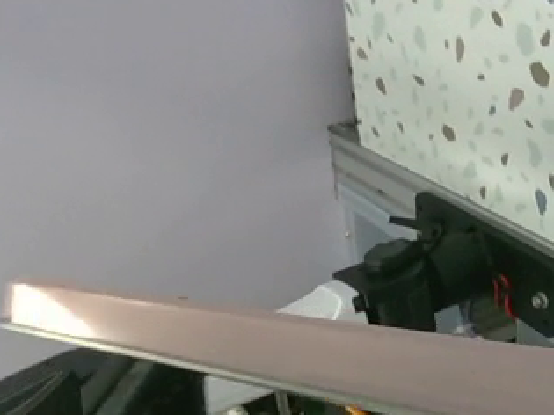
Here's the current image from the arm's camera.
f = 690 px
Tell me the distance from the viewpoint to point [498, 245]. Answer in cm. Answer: It's about 59.5 cm away.
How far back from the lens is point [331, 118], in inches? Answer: I'd say 33.8 in.
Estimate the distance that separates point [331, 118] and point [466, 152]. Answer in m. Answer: It's about 0.264 m.
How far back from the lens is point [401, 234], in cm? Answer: Roughly 76.4 cm.
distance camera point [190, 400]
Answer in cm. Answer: Its depth is about 23.3 cm.
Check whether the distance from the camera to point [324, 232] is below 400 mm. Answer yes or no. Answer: No
